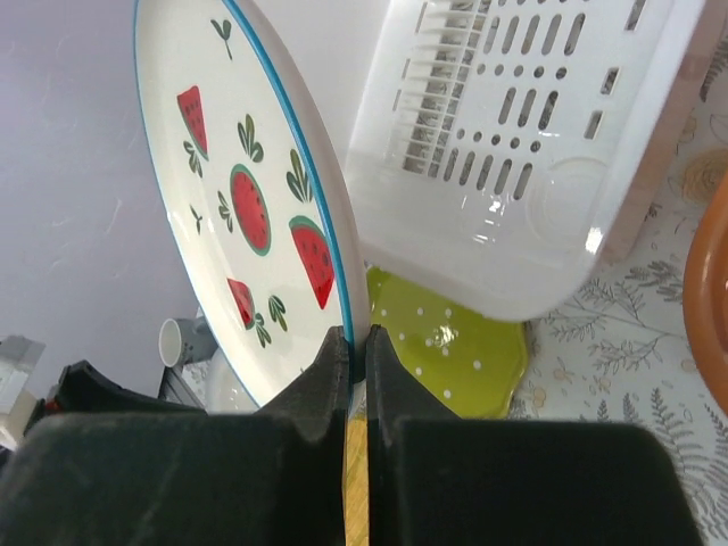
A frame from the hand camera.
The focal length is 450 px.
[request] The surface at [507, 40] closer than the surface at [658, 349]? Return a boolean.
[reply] false
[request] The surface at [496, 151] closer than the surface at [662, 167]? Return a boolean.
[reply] false
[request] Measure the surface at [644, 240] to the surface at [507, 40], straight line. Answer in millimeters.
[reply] Measured in 3D, the distance from the surface at [644, 240] to the surface at [507, 40] is 195 mm.
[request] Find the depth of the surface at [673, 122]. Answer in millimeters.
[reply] The camera is separated from the surface at [673, 122] by 311 mm.
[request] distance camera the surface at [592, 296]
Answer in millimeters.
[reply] The z-distance from the camera to the surface at [592, 296] is 345 mm.
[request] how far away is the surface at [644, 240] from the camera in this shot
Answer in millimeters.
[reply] Along the camera's viewing axis, the surface at [644, 240] is 323 mm out.
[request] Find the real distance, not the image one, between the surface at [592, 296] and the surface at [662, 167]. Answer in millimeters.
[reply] The segment joining the surface at [592, 296] and the surface at [662, 167] has a length of 104 mm.
